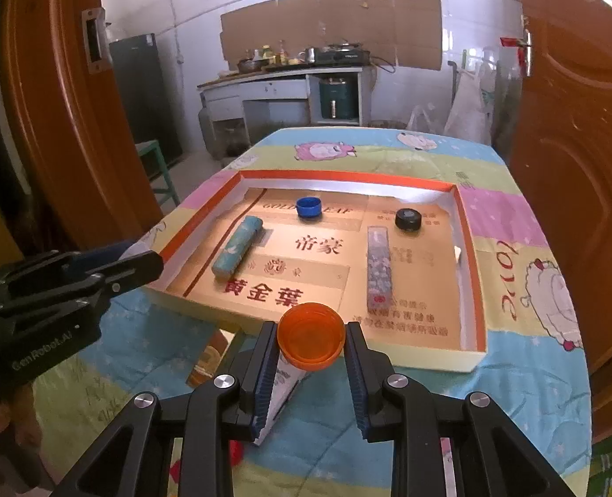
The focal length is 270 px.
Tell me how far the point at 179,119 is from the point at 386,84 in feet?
6.871

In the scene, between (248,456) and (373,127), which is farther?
(373,127)

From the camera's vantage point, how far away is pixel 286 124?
196.8 cm

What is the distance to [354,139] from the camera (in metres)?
0.533

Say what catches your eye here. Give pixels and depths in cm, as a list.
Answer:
- cartoon-sheep cloth (535, 367): 14.4 cm
- orange translucent plastic cap (311, 341): 10.9 cm

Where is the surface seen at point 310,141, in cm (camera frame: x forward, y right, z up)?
(54.7, 0.9, 22.6)

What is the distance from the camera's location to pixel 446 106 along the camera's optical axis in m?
1.588

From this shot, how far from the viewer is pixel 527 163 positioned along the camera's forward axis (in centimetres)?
66.1

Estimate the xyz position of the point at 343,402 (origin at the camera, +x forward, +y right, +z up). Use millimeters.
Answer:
(159, 24, -102)

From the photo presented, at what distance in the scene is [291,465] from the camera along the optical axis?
12.9 cm

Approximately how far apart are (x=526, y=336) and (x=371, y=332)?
0.141 metres

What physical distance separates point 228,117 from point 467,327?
6.767ft

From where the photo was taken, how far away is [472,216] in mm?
297

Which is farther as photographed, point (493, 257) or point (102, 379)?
point (493, 257)

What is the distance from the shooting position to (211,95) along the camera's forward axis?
1.715m

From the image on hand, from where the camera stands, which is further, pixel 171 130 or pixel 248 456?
pixel 171 130

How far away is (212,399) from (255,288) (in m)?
0.186

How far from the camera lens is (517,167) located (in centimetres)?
75.2
